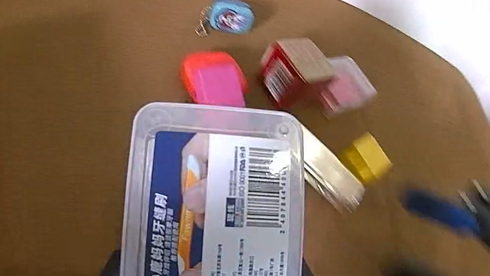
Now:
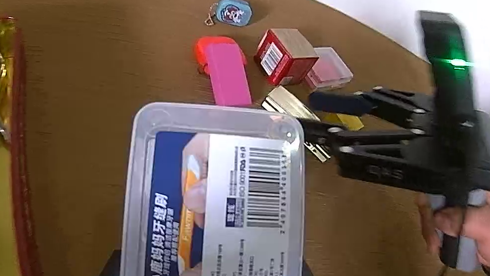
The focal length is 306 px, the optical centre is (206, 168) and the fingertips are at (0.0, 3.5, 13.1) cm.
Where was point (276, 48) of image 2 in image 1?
[284, 65]
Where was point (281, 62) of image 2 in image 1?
[290, 84]
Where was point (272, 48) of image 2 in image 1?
[279, 65]
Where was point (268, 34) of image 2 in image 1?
[274, 48]
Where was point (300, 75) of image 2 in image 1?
[314, 98]
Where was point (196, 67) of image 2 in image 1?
[185, 92]
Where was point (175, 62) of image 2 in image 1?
[159, 86]
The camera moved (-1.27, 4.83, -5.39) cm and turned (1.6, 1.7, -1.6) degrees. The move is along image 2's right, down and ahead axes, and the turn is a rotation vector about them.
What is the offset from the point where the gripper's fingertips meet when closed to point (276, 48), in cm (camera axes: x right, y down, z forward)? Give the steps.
Match in image 1: (284, 65)
Lens distortion: too large to triangulate
Depth by eye ≈ 30.4 cm
Right of the camera ≈ 7.5 cm
Down from the camera ≈ -12.9 cm
From the fingertips = (right, down, depth) − fingertips = (7.5, -12.9, 30.4) − (0.0, 3.5, 13.1) = (7.5, -16.4, 17.3) cm
Between the fingers? no
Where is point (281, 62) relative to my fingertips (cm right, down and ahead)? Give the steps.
Match in image 1: (290, 84)
Lens distortion: too large to triangulate
Depth by eye ≈ 30.5 cm
Right of the camera ≈ 8.0 cm
Down from the camera ≈ -11.3 cm
From the fingertips = (right, down, depth) − fingertips = (8.0, -11.3, 30.5) − (0.0, 3.5, 13.1) = (8.0, -14.8, 17.4) cm
Between the fingers? no
